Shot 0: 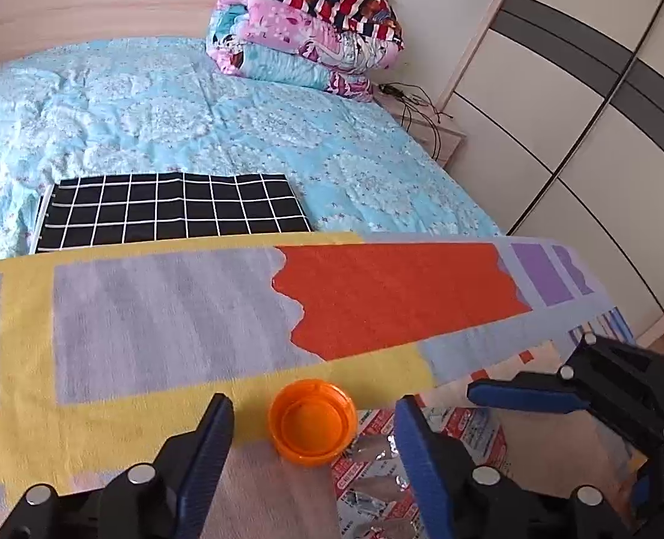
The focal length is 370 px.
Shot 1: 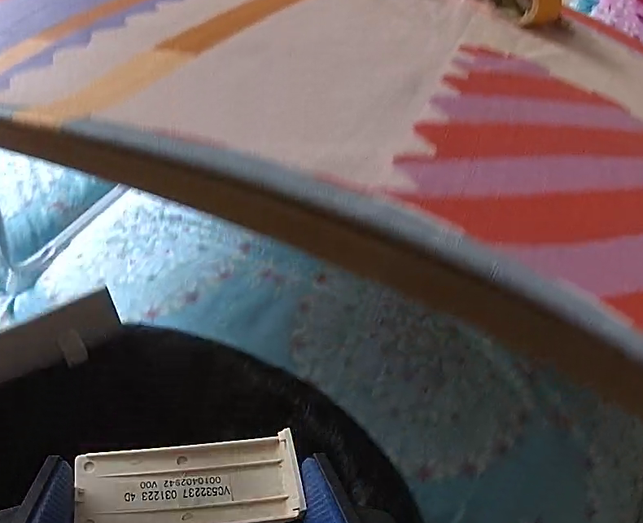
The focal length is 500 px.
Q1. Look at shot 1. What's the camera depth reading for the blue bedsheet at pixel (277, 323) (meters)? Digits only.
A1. 0.422

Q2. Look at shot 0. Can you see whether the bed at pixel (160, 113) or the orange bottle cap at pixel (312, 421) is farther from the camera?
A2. bed

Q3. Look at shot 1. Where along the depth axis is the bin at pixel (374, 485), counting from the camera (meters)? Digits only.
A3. 0.180

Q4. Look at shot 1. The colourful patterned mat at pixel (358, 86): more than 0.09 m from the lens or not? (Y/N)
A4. Y

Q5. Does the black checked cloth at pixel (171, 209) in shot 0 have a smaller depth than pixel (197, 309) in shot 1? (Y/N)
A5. N

